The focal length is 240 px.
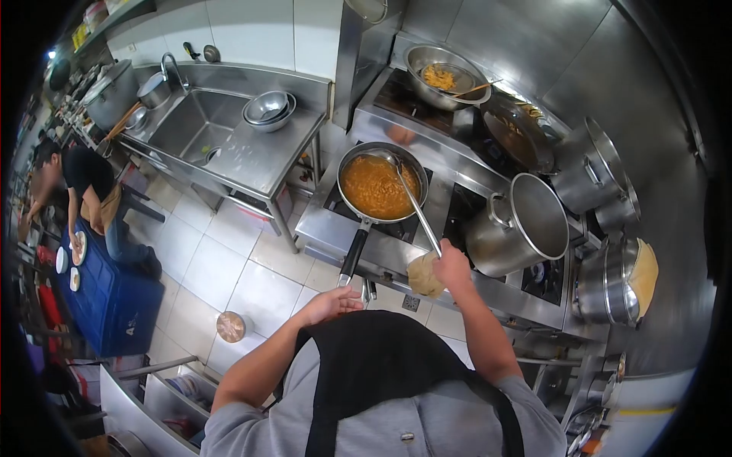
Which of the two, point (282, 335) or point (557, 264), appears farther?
point (557, 264)

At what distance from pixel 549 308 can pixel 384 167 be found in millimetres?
1011

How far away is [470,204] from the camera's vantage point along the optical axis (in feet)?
2.737

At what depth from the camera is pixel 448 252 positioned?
538 millimetres

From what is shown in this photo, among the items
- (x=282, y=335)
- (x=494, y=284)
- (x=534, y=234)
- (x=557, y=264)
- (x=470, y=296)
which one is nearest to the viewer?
(x=282, y=335)

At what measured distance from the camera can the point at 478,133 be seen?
2.848 ft

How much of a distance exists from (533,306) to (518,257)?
0.681m

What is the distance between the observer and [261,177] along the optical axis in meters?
0.673

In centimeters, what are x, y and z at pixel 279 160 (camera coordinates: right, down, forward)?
(-27.5, -21.3, 69.8)

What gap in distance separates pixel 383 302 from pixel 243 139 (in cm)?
120.5

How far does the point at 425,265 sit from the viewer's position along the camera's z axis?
2.361 ft

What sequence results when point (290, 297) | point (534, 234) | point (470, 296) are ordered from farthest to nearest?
point (290, 297) > point (534, 234) > point (470, 296)

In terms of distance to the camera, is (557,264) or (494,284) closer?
(494,284)

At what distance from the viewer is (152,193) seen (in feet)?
4.685

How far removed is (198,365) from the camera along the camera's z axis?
1.041 metres

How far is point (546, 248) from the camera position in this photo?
1.925 feet

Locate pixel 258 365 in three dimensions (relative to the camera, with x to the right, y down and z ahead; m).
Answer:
(-0.192, 0.249, 0.336)

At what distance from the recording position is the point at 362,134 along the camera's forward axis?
0.899 m

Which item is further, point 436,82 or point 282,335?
point 436,82

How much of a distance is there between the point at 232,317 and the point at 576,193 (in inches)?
71.25

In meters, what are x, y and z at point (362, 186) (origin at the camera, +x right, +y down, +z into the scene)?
(-0.010, -0.126, 0.731)

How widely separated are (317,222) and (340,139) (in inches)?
15.88

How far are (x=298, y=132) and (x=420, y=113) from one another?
48.8 centimetres
